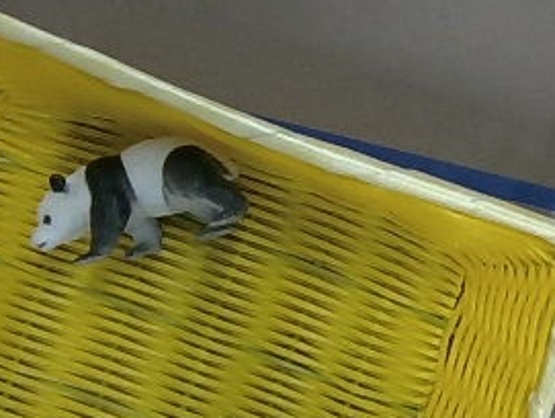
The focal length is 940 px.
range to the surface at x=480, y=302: 39.7 cm
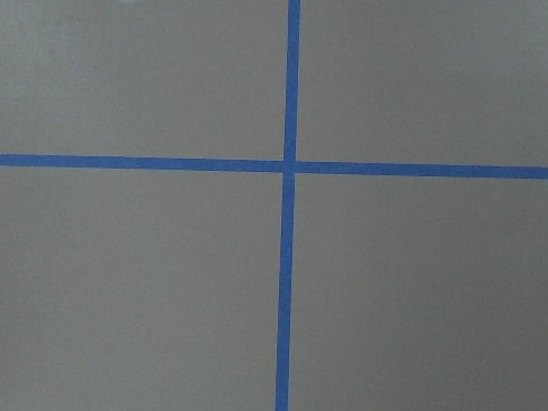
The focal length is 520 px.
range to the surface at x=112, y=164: 43.2 cm
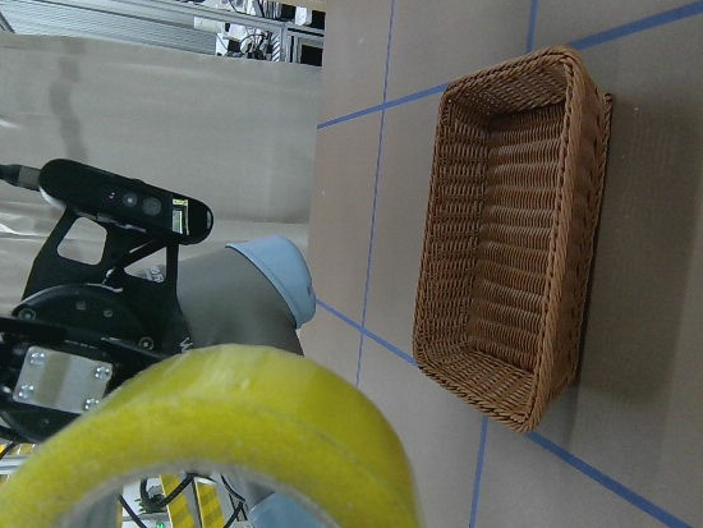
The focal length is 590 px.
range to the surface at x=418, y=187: 89.3 cm
